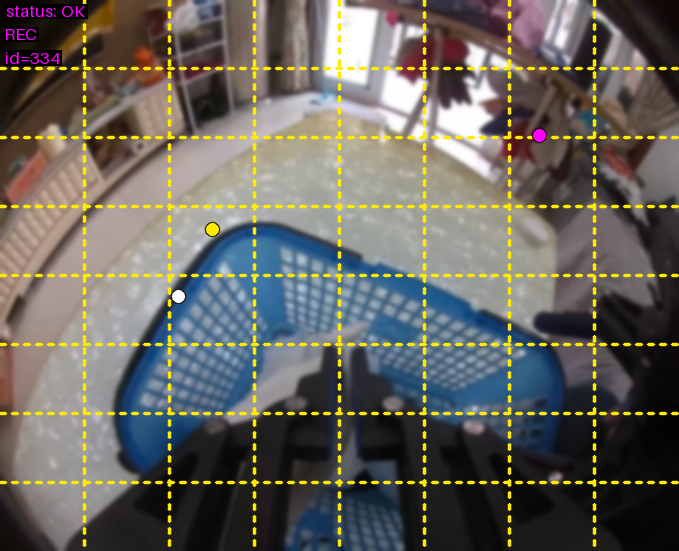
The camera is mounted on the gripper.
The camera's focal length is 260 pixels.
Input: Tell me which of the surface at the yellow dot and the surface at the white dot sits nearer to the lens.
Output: The surface at the white dot
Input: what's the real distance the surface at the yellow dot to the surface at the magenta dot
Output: 29.9 inches
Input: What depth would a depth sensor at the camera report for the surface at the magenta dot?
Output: 17.3 inches
